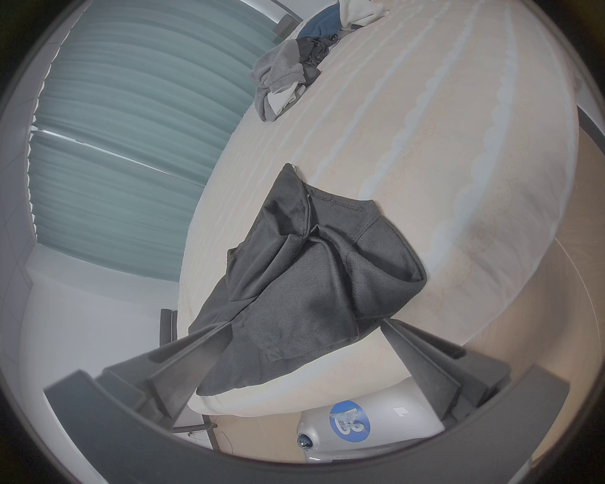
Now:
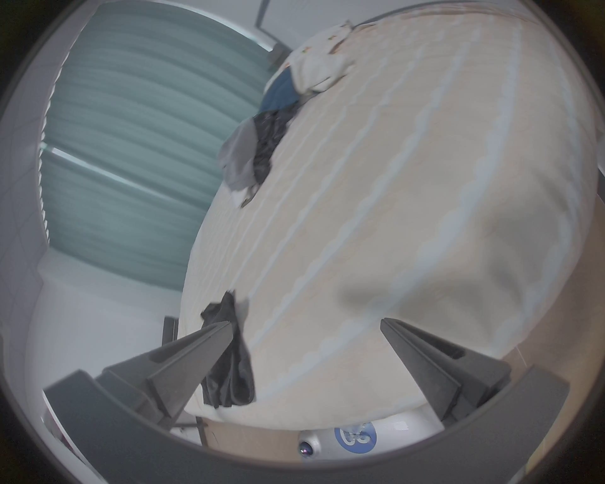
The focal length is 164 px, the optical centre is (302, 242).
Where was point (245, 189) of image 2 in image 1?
[293, 85]
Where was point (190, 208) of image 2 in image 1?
[189, 183]
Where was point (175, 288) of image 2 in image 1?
[172, 278]
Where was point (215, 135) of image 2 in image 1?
[217, 104]
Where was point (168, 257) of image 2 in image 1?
[164, 242]
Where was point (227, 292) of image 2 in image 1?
[289, 164]
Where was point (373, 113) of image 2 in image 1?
out of view
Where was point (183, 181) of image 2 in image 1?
[182, 153]
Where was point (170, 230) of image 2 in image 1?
[166, 210]
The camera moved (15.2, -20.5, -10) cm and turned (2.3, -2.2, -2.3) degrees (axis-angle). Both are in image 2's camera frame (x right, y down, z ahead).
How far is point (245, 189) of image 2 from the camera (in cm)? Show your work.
In image 1: (293, 85)
Lens distortion: too large to triangulate
Estimated depth ≈ 39.5 cm
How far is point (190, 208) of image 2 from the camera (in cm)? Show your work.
In image 1: (189, 183)
Lens distortion: too large to triangulate
Estimated depth ≈ 157.6 cm
